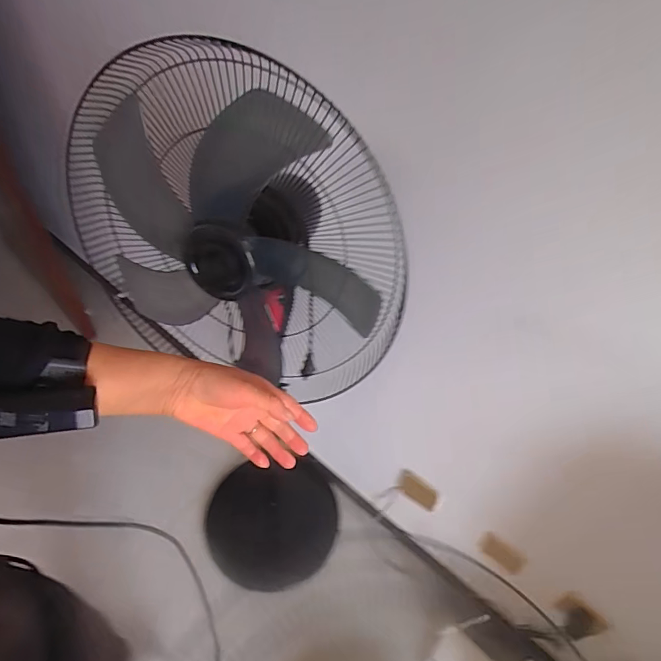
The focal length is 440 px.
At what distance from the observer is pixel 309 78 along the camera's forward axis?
36.5 centimetres

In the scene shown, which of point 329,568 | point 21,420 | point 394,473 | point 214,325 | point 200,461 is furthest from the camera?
point 200,461

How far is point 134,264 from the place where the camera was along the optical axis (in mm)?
614

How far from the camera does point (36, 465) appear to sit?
1265 mm

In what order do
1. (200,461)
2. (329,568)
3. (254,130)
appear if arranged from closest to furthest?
1. (254,130)
2. (329,568)
3. (200,461)

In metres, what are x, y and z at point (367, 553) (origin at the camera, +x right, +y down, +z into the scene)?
(0.104, 0.631, 1.250)

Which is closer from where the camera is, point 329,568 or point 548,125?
point 548,125

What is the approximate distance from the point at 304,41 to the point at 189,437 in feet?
4.15

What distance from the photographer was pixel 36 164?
140.3 centimetres

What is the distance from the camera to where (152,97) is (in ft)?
1.63

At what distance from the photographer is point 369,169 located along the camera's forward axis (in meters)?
0.45

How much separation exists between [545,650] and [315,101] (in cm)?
119.7

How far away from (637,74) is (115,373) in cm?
52.6

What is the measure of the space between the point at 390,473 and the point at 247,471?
488 millimetres

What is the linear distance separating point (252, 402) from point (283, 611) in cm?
100.3

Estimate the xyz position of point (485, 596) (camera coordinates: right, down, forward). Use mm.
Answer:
(377, 644, 1069)

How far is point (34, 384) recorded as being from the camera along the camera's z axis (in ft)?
1.14

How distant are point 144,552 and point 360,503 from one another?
59.7 centimetres

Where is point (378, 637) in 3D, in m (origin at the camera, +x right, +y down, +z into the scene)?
(0.121, 0.777, 1.115)

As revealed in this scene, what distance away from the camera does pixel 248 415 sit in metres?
0.45

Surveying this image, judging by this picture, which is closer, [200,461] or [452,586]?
[452,586]

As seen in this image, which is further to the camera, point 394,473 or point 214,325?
point 394,473

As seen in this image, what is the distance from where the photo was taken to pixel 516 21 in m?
0.27
